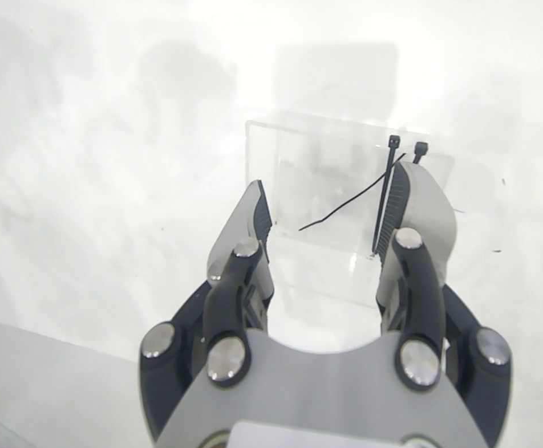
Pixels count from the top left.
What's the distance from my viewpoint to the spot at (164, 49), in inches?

6.2 in

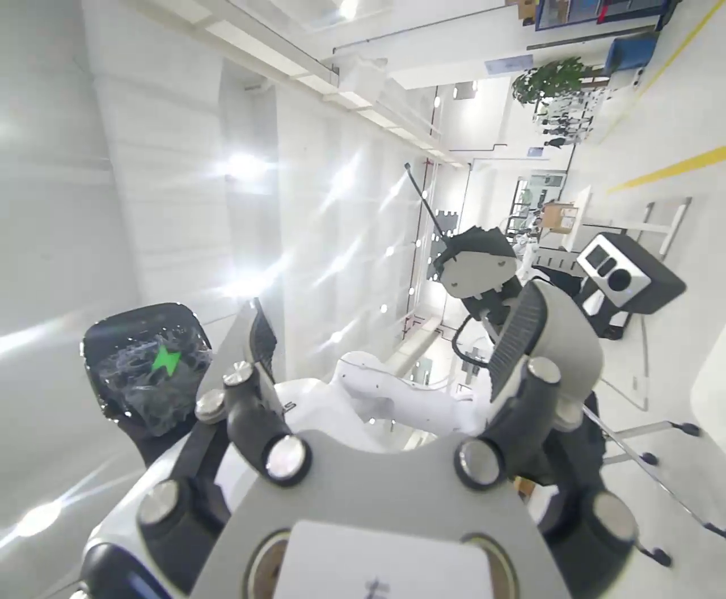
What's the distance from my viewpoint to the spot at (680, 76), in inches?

98.6 in

